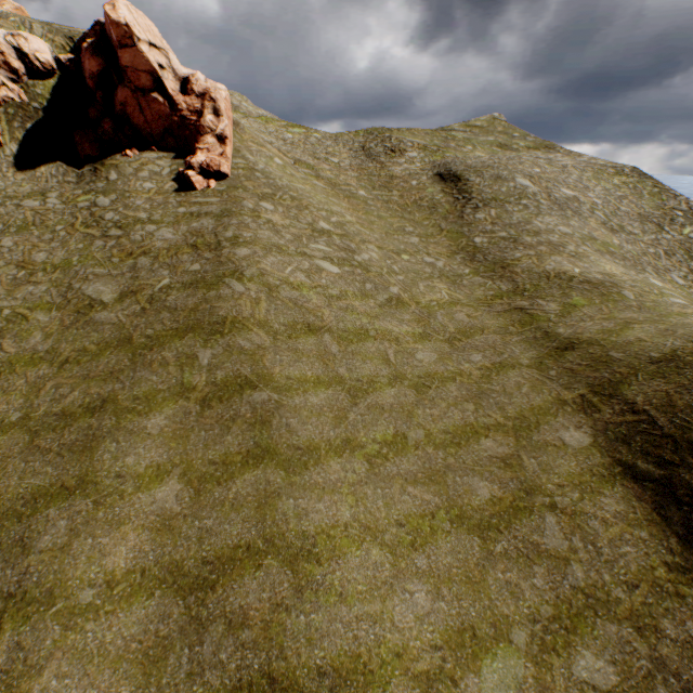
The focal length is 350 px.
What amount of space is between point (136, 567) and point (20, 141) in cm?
2802

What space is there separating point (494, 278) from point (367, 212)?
12.4 meters

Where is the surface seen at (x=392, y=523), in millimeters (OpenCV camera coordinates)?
(1505, 5788, 11328)

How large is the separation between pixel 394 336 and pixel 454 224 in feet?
52.3

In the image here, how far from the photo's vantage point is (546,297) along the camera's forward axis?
20797 millimetres

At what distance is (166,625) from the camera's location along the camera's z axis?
932 centimetres

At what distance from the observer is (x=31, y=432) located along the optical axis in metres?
12.8

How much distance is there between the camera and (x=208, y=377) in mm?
14312

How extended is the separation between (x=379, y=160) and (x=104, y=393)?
37.2 m

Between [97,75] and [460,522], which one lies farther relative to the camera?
[97,75]

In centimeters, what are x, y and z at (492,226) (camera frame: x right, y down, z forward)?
(1168, -960, 2780)

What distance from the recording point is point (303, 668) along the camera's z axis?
8656mm

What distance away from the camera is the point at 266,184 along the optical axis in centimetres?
2509

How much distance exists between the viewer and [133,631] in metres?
9.16

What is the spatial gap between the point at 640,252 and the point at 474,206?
14.9 meters

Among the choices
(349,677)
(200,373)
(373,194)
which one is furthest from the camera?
(373,194)

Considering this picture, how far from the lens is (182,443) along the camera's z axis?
12.7 metres

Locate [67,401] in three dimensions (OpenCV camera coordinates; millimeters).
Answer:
(-11033, 2164, 13711)

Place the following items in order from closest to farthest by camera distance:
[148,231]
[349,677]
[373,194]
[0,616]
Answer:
[349,677]
[0,616]
[148,231]
[373,194]

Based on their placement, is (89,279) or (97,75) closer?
(89,279)

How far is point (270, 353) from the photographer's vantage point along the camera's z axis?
15.4 meters

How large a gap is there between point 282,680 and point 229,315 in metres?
12.9
